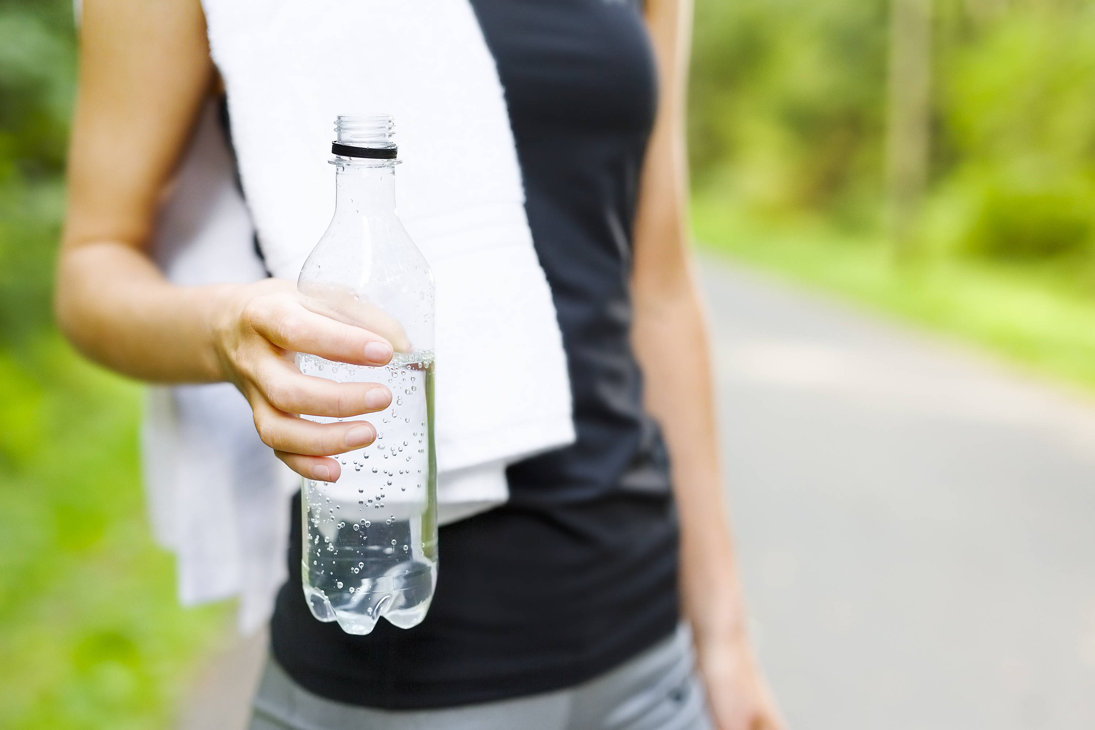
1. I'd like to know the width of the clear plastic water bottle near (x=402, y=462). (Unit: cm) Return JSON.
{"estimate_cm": 5.9}
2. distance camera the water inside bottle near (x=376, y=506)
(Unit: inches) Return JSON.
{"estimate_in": 33.5}
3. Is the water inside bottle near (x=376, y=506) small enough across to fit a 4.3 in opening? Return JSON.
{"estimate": true}
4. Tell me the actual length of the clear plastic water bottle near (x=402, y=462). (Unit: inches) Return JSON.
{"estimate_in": 9.6}
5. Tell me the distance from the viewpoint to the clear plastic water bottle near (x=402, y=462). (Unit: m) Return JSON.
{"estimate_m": 0.850}
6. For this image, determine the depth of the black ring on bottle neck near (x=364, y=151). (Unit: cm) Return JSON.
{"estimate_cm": 76.9}
